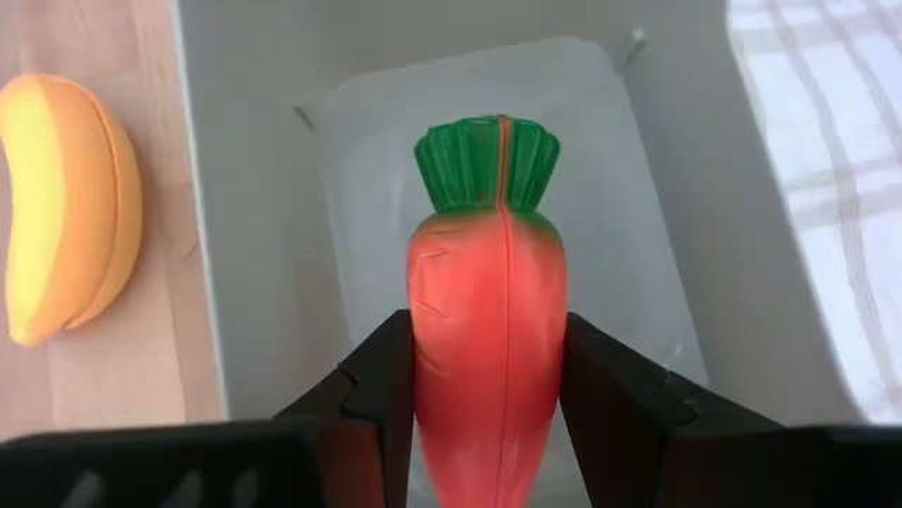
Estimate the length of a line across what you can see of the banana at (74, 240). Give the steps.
True size ≈ 8.8 cm
Edges: (69, 81), (77, 328)
Apparent size = sqrt((77 - 69)^2 + (328 - 81)^2) = 247 px
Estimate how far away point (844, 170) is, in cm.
15.1
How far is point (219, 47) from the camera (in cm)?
17.1
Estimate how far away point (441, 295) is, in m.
0.088
